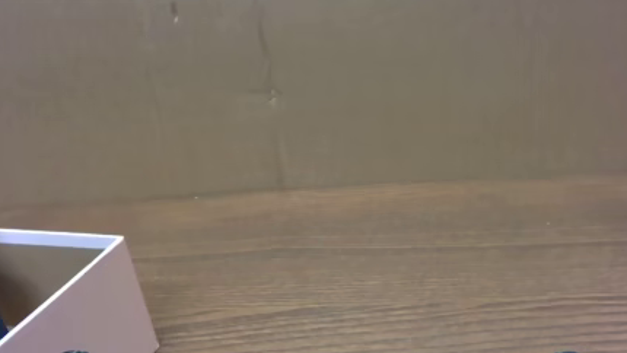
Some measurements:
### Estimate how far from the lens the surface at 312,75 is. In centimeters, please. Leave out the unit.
58.3

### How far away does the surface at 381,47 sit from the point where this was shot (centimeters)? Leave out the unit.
56.6

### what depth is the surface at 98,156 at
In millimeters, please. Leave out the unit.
643

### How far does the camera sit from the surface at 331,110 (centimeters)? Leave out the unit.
59.9

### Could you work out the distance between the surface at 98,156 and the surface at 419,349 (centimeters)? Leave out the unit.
49.9

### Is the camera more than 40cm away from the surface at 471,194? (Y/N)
Y

